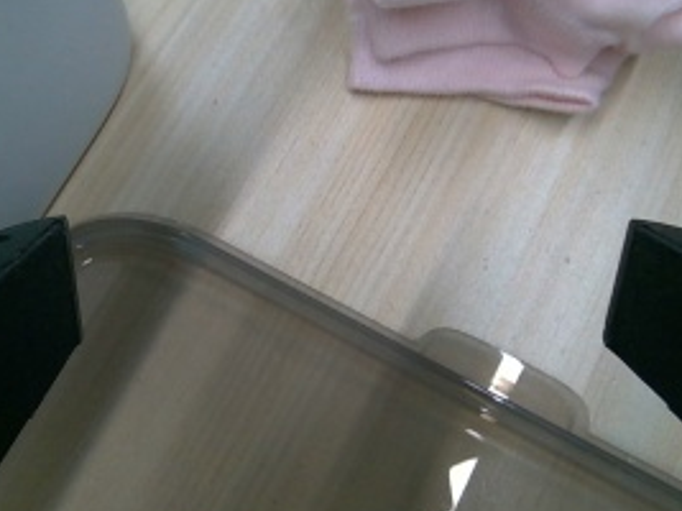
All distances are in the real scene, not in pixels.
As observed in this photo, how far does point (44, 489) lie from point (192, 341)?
1.93 inches

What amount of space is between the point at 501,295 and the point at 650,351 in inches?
2.36

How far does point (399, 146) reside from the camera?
153mm

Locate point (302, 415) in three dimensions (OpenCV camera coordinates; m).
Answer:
(-0.010, 0.039, 0.136)

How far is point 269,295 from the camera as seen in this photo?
0.142 metres

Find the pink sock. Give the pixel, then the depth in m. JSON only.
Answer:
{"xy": [530, 19], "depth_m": 0.146}

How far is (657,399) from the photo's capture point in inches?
5.61

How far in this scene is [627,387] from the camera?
0.143 m

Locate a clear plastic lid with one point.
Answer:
(274, 440)

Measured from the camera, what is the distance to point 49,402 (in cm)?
13.3

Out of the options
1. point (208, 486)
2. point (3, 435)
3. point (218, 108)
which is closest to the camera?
point (3, 435)

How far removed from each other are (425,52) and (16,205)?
11.6 cm

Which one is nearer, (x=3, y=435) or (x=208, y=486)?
(x=3, y=435)

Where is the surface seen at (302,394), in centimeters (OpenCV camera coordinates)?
(-1.0, 3.4, 13.7)

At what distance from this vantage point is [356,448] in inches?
5.33

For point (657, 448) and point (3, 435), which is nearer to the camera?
point (3, 435)

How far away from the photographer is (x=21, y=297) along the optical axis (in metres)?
0.070

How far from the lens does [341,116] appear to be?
15.4 cm

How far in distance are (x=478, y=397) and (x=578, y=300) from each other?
0.036 m
